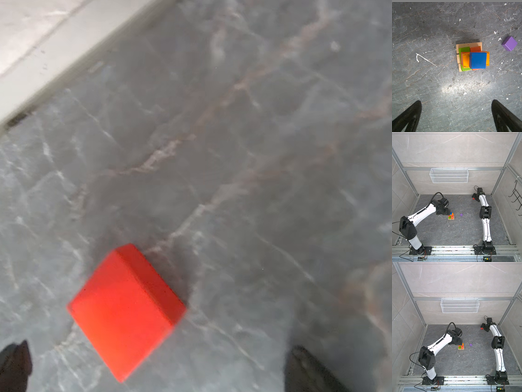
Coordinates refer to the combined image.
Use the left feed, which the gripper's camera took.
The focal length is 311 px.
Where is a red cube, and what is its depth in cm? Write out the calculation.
Position in the image: (126, 310)
Edges: (93, 272), (156, 348)
Size in the image = √((156 − 93)² + (348 − 272)²) = 99 px
Physical size ≈ 3.1 cm
Depth = focal length × physical size / size in the image = 311 × 3.1 / 99 = 9.7 cm
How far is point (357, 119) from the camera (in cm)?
9.1
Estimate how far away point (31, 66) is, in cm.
15.5
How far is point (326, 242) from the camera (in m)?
0.094
